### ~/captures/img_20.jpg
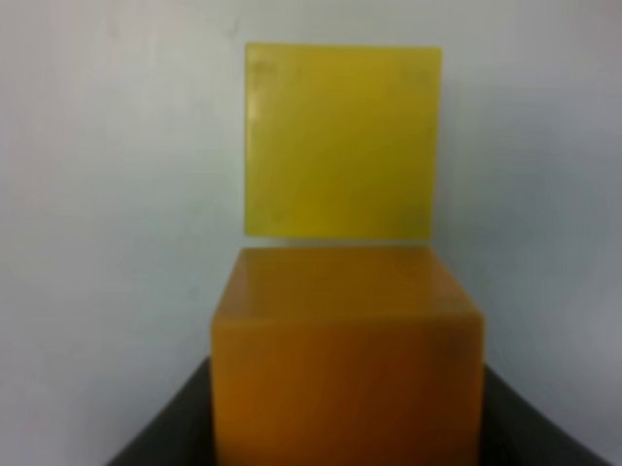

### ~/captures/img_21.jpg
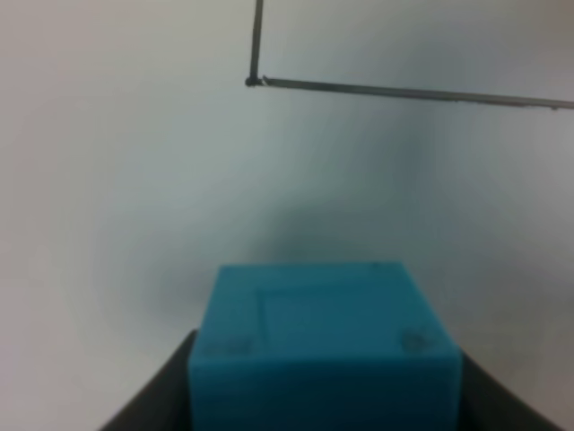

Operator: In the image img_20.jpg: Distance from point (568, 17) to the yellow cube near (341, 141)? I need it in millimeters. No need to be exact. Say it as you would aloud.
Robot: Eighty-two millimetres
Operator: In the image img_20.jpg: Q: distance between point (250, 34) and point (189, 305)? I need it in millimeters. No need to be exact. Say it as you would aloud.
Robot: Seventy-six millimetres
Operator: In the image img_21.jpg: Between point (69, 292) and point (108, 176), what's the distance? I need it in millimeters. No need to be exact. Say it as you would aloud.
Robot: Forty-one millimetres
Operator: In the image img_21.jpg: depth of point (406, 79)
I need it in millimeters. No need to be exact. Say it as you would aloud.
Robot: One hundred sixty-eight millimetres
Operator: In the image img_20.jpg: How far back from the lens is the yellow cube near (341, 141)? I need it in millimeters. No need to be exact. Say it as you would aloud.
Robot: One hundred twenty millimetres
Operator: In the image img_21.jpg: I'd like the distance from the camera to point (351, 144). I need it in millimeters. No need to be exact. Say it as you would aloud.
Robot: One hundred seventy-two millimetres
